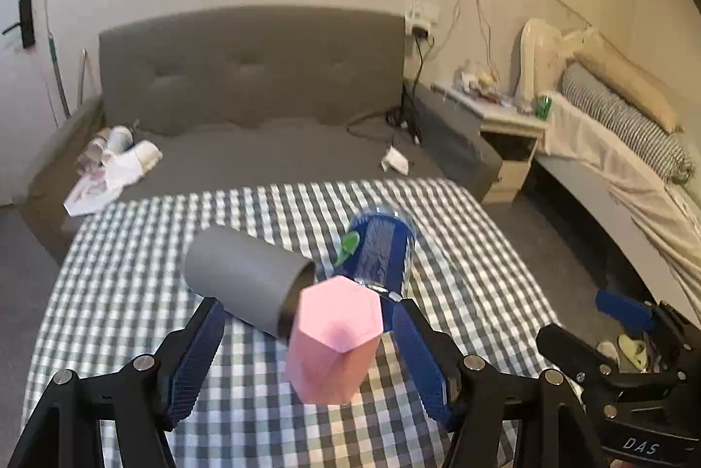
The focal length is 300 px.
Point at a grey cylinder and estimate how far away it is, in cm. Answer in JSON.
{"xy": [258, 279], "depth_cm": 21.7}
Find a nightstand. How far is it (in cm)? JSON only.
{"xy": [510, 132], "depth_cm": 97.8}
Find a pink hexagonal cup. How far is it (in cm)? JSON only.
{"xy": [336, 330], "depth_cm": 15.5}
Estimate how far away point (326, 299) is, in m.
0.170
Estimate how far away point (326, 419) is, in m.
0.194
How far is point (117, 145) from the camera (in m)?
0.818
